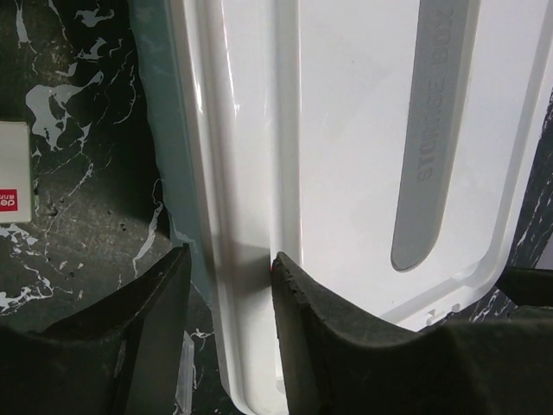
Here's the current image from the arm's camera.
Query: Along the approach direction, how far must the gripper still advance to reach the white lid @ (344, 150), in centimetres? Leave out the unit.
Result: 3.0
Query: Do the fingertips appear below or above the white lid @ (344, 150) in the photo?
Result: below
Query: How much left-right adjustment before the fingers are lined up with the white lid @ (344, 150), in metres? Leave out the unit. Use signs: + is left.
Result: -0.046
